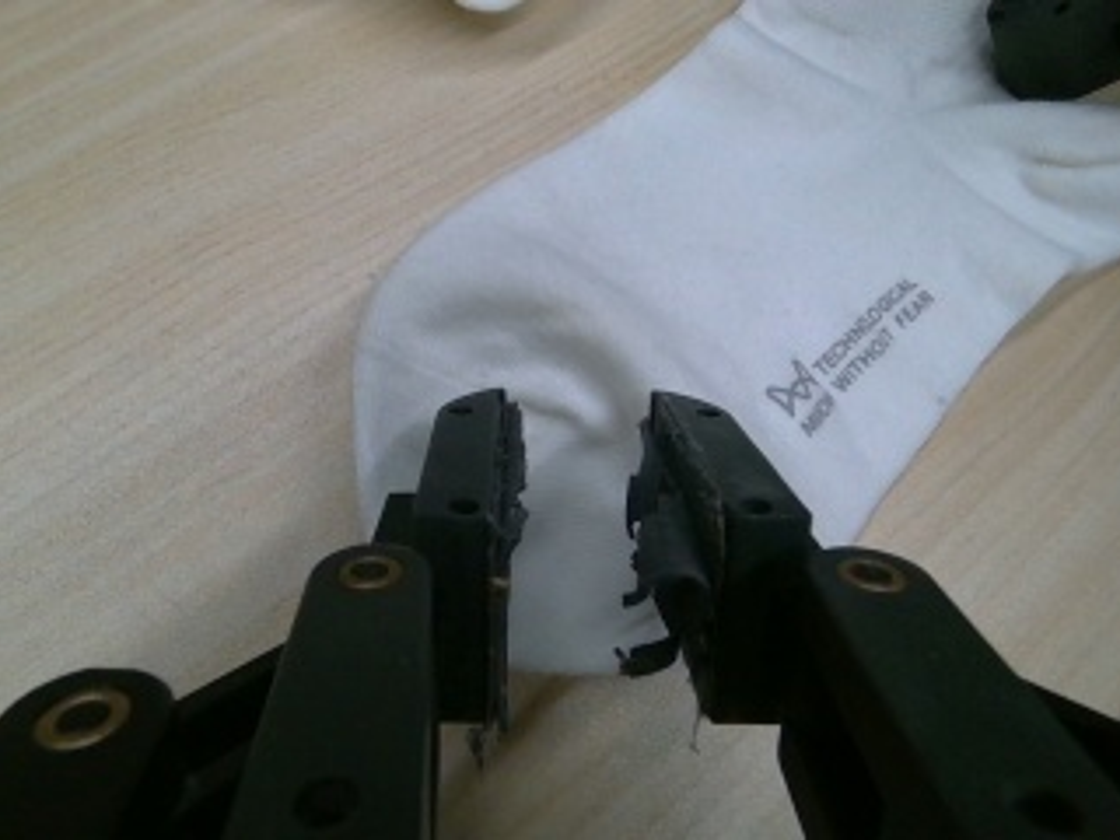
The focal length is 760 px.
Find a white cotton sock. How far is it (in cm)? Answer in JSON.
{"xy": [778, 250], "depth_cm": 14.0}
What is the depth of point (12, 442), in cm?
10.5
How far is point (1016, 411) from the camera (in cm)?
13.8
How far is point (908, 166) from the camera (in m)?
0.154
